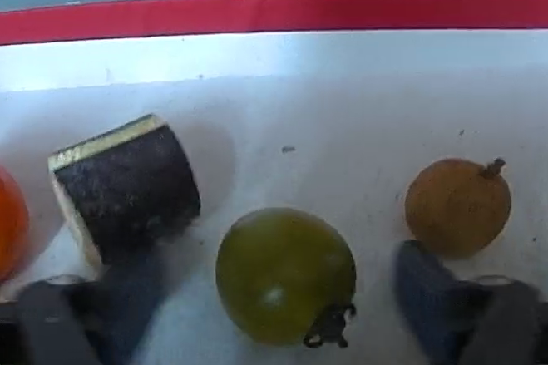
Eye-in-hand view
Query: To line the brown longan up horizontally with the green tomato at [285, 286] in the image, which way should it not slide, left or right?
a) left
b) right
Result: b
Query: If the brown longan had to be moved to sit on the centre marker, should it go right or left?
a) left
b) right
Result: a
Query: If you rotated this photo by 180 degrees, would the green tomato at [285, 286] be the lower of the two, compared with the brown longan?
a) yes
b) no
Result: b
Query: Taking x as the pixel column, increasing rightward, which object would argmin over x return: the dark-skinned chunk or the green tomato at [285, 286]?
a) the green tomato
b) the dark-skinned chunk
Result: b
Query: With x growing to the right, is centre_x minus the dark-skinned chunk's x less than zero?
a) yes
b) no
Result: b
